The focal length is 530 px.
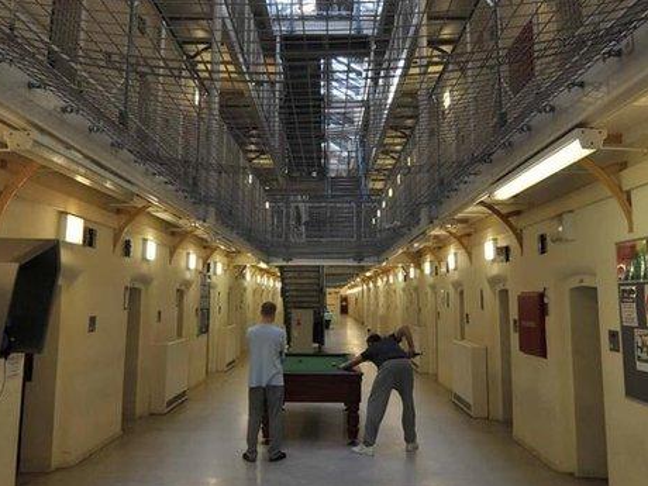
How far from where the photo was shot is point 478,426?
657 centimetres

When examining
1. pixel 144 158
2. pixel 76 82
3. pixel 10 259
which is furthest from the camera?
pixel 144 158

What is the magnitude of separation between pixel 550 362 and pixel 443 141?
170 inches

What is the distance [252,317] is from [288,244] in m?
5.19

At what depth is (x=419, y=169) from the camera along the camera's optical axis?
8.23 m

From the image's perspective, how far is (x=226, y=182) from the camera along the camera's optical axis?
9145 mm

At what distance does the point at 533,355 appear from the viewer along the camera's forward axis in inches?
215

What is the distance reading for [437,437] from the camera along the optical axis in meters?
6.00

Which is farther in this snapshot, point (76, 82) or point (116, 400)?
point (116, 400)

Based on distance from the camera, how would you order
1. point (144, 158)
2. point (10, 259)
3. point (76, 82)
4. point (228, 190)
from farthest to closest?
point (228, 190) → point (144, 158) → point (76, 82) → point (10, 259)

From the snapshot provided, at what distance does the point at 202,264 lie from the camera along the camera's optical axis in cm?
906

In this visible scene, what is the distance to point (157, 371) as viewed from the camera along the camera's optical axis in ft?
22.3

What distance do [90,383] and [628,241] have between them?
479 cm

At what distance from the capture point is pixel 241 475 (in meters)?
4.62

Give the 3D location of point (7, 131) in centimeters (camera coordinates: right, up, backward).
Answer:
(-158, 56, -254)

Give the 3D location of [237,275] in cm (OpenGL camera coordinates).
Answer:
(-216, -80, -1296)

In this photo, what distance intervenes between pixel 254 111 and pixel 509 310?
5576mm

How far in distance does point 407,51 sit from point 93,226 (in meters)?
4.64

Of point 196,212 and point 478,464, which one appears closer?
point 478,464

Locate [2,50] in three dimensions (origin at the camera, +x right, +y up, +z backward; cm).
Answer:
(-154, 93, -243)

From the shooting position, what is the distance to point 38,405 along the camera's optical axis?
4.57 m

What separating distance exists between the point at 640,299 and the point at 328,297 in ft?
136

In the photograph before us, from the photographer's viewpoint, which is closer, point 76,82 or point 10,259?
point 10,259
